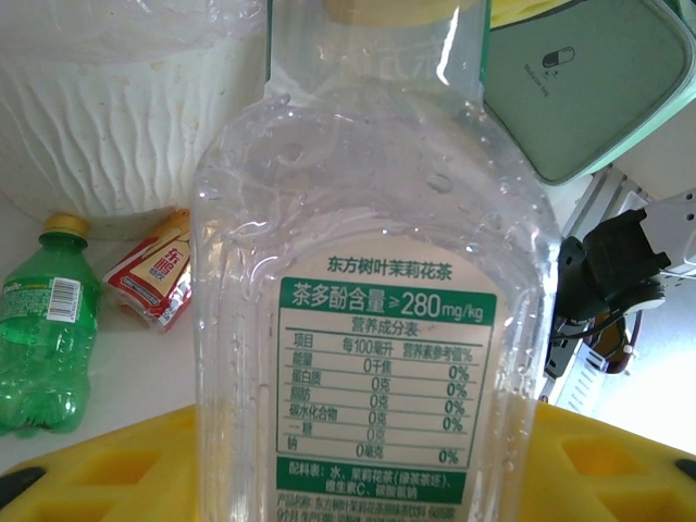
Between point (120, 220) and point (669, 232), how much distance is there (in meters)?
0.46

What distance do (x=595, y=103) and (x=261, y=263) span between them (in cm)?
57.1

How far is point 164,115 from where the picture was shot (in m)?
0.26

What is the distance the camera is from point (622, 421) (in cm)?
47.2

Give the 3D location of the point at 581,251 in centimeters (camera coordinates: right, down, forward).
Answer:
(24.3, -0.9, 44.4)

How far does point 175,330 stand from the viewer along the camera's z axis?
1.183 feet

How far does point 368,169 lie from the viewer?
0.07 m

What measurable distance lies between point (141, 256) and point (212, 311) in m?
0.29

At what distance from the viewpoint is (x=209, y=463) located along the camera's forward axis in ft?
0.21

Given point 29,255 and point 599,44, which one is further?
point 599,44

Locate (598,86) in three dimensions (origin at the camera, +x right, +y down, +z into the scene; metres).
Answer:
(0.292, -0.203, 0.494)

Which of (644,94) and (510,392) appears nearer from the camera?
(510,392)

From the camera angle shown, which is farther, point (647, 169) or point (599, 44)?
point (647, 169)

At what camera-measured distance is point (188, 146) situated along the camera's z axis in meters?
0.30

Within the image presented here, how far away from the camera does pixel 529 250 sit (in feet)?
0.21

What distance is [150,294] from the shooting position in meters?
0.31

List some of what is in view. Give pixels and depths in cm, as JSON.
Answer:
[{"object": "mint-green case", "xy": [593, 87], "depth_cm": 50.0}, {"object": "green bottle", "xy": [44, 326], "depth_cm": 27.9}, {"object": "red label", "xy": [158, 281], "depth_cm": 31.7}, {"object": "bin", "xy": [120, 120], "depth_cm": 24.8}]
